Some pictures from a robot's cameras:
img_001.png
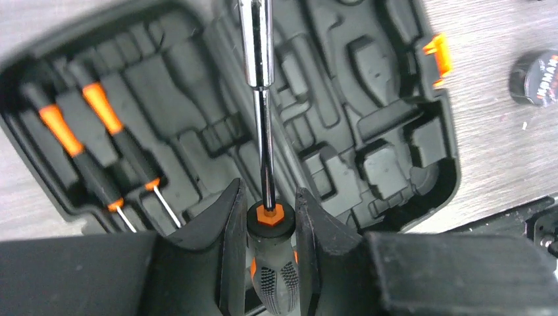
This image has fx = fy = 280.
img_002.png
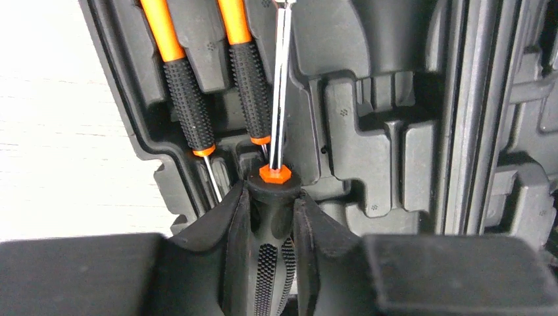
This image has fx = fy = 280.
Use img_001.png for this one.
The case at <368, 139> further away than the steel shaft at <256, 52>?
Yes
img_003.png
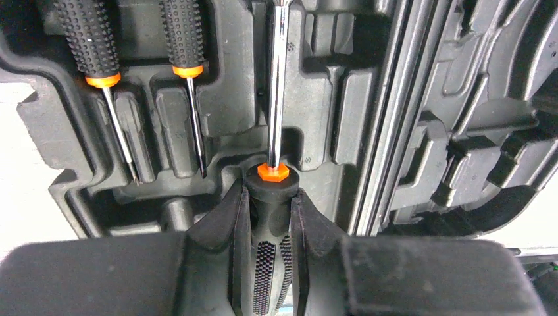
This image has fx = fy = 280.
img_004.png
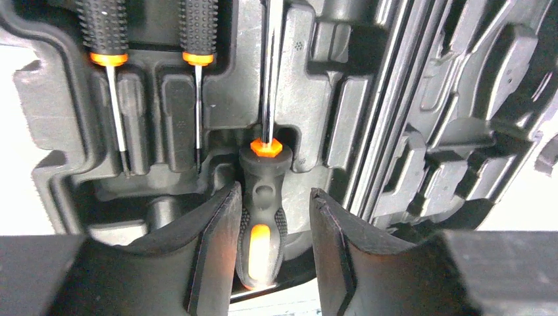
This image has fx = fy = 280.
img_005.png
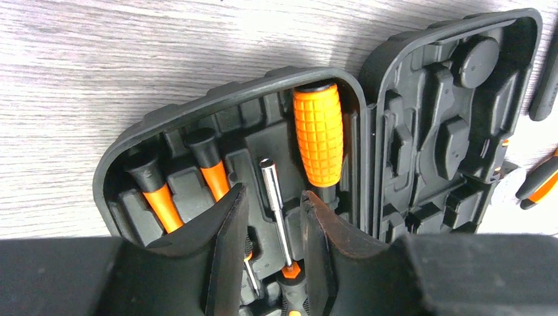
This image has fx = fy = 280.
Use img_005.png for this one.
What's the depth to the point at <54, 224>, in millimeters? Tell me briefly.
Maybe 150 millimetres.
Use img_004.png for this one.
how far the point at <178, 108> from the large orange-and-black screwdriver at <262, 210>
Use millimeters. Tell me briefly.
Around 62 millimetres, point to point.
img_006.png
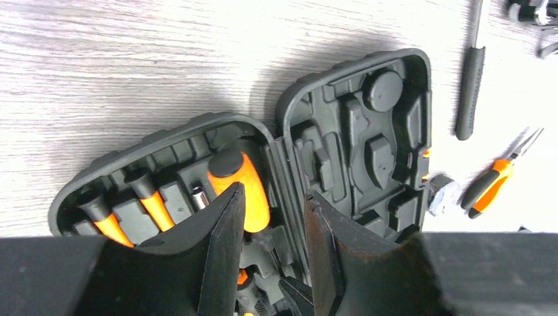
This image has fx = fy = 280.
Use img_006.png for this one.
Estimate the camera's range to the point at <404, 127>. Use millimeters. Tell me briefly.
It's roughly 264 millimetres from the lens.
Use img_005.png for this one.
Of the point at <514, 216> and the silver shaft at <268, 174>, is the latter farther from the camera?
No
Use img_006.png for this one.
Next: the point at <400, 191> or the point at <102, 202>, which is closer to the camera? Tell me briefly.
Going with the point at <102, 202>.
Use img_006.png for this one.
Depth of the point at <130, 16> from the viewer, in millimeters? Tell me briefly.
Approximately 160 millimetres.
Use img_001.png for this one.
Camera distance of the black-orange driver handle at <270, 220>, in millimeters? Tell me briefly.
The depth is 125 millimetres.
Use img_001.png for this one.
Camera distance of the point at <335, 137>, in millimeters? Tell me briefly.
Estimated at 244 millimetres.
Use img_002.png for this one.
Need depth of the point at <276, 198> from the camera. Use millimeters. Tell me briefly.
Roughly 121 millimetres.
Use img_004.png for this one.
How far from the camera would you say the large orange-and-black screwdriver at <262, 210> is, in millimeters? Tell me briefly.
About 141 millimetres from the camera.
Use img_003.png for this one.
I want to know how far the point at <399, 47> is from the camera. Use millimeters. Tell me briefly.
The camera is 120 millimetres from the point at <399, 47>.
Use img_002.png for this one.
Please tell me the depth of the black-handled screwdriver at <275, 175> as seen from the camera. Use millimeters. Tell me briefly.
Somewhere near 127 millimetres.
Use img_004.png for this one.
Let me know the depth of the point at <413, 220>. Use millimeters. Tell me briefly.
Depth: 249 millimetres.
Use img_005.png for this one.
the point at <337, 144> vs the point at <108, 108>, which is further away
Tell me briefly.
the point at <337, 144>
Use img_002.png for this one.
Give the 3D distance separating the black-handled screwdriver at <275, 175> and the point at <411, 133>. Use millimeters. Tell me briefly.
Straight line: 66 millimetres.
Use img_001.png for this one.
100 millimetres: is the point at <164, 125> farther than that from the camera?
Yes
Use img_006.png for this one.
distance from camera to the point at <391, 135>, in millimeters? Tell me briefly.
I'd estimate 279 millimetres.
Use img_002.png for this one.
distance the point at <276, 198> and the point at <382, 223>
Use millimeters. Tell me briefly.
They're about 74 millimetres apart.
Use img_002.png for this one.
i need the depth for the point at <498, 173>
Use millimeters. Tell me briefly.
It's 143 millimetres away.
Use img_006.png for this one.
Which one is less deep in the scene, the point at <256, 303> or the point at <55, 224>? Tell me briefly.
The point at <55, 224> is nearer the lens.
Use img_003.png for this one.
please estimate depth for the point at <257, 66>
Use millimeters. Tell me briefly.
Estimated at 115 millimetres.
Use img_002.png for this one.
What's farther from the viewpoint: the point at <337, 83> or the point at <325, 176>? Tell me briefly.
The point at <325, 176>, it's more distant.
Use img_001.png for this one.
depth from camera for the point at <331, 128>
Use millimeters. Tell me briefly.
Approximately 243 millimetres.
